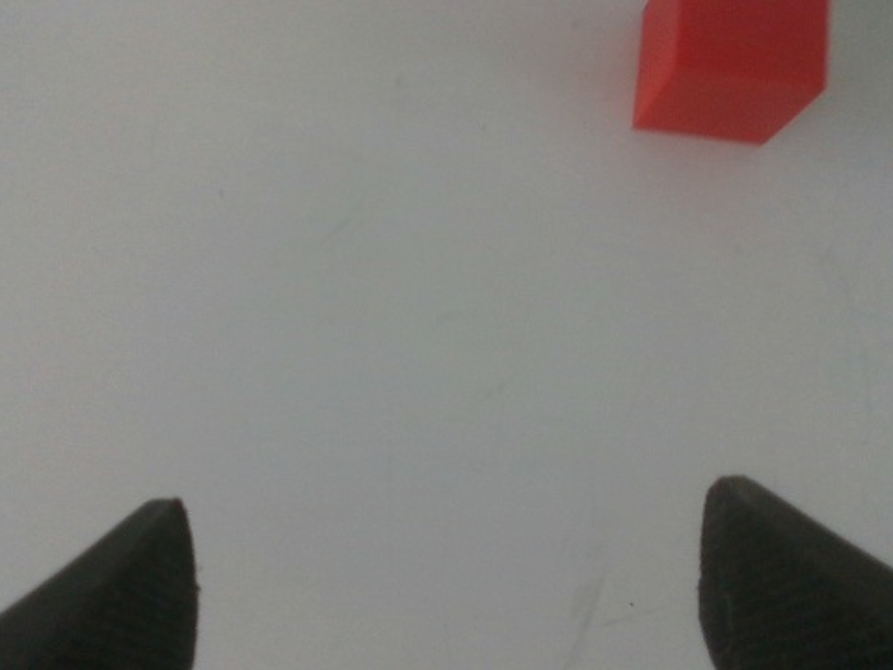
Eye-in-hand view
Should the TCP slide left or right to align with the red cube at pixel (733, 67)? right
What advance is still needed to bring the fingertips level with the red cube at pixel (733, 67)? 17.7 centimetres
